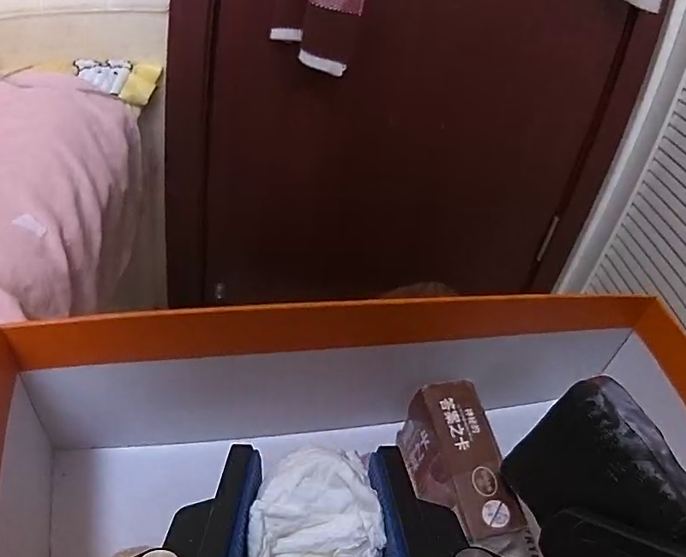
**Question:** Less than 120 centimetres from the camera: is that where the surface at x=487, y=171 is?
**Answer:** Yes

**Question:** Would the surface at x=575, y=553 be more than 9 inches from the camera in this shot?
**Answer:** No

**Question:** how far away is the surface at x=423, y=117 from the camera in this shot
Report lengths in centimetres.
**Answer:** Close to 83.6 centimetres.

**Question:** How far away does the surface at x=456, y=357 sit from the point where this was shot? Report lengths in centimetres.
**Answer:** Approximately 18.4 centimetres.

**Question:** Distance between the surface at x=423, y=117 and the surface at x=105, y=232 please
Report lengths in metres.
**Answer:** Approximately 0.540 metres.

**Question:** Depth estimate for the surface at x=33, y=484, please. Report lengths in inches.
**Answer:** The depth is 5.2 inches.

